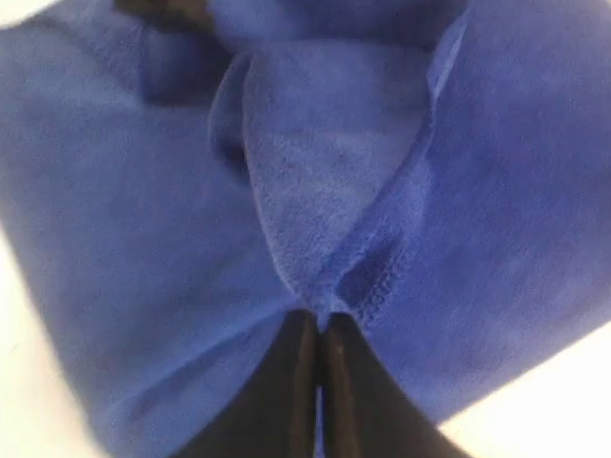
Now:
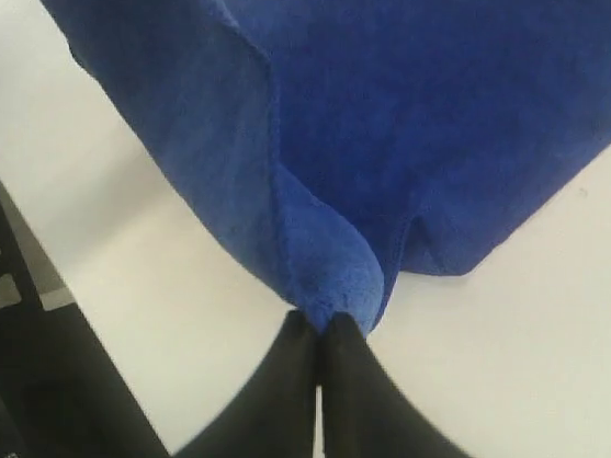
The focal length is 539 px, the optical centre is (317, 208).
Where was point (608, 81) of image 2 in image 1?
[503, 295]
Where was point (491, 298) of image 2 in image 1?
out of view
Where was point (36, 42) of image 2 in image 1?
out of view
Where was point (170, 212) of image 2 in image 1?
out of view
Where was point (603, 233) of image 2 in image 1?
out of view
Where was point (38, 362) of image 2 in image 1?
out of view
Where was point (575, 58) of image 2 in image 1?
[461, 246]
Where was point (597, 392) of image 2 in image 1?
out of view
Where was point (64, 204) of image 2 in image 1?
out of view
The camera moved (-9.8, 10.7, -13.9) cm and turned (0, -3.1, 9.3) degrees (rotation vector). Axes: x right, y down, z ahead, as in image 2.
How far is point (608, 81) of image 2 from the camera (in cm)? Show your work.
In image 1: (503, 295)
Lens distortion: small
With the camera's turn undone = (503, 295) rotated by (0, 3.1, -9.3) degrees = (548, 263)
Shift in y = 263 − 81 = 182 px
Pixels from centre = 263 − 208 = 55 px
Depth = (focal length × move down − pixels from centre × move ahead) / shift = (539 × 10.7 − 55 × (-13.9)) / 182 = (5767.3 − (-764.5)) / 182 = 6531.8 / 182 = 35.9 cm
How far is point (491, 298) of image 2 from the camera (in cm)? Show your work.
In image 1: out of view, so can't triangulate
Estimated depth ≈ 35.6 cm
